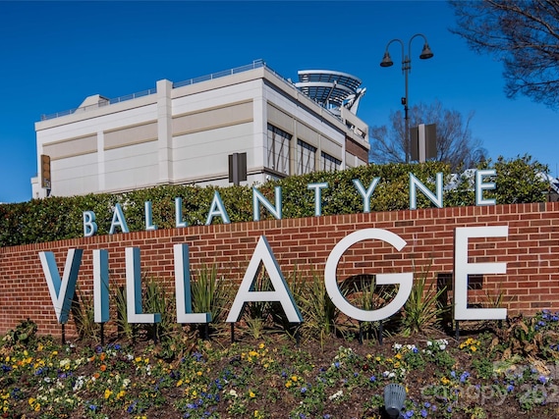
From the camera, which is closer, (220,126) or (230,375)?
(230,375)

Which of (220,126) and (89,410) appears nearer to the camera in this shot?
(89,410)

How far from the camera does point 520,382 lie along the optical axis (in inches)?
205

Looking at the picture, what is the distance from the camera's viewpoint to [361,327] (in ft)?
20.8

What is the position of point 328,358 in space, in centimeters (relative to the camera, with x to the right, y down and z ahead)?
(57, 174, 612)

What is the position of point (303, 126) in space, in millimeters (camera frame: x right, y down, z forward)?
(1530, -5418, 33967)

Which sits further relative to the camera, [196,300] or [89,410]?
[196,300]

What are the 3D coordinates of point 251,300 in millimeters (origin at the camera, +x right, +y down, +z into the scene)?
(-364, 1167, 6696)

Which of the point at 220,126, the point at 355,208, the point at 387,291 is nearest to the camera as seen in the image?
the point at 387,291

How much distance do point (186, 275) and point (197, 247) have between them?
105 centimetres

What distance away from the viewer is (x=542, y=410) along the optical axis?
15.9 ft

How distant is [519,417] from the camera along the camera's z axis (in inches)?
189

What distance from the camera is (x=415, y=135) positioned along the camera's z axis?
812 centimetres

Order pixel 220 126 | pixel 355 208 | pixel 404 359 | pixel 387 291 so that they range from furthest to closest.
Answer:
pixel 220 126
pixel 355 208
pixel 387 291
pixel 404 359

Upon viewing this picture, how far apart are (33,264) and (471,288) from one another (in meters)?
7.82

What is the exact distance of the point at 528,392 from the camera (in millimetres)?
5056

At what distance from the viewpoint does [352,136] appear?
4446 centimetres

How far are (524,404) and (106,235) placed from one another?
6945 millimetres

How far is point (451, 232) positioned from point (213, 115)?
79.2ft

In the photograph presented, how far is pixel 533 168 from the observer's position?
283 inches

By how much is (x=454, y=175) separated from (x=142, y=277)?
510cm

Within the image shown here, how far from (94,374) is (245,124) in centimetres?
2277

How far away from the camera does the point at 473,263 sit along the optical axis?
20.2 ft
